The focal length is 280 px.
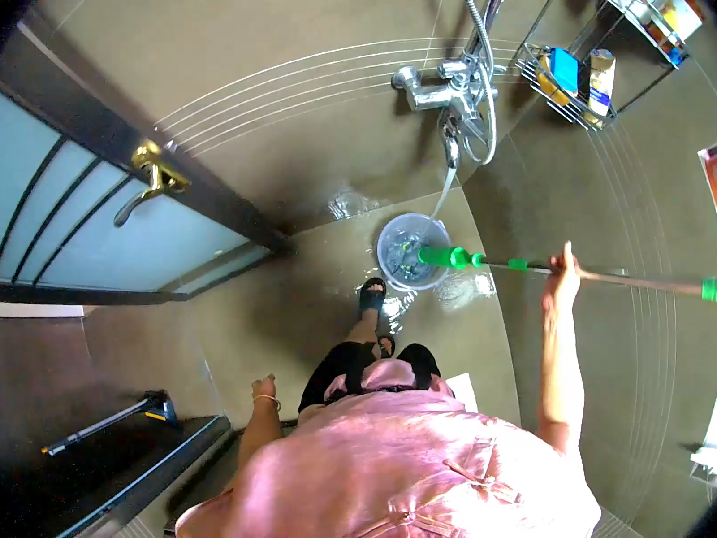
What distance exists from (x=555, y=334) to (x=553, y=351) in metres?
0.028

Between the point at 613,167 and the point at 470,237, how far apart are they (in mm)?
992

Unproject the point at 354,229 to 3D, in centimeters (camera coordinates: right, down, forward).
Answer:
(-2.0, -19.0, 133.8)

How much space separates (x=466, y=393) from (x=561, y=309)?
3.534 feet

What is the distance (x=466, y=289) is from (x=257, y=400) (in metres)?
1.122

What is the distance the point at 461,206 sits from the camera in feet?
4.485

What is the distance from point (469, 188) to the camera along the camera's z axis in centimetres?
127.7

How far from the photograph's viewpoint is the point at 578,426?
10.54 inches

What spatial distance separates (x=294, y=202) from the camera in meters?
0.984

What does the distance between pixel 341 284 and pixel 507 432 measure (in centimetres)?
108.8

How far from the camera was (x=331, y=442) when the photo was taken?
22.6cm

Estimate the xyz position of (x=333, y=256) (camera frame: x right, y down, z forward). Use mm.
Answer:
(-121, -59, 1341)

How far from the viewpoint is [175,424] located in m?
1.131

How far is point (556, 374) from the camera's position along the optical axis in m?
0.326

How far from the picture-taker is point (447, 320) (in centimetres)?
131.4

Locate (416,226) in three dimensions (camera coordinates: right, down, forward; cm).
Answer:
(26.0, -19.1, 121.6)

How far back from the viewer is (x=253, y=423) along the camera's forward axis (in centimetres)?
42.9
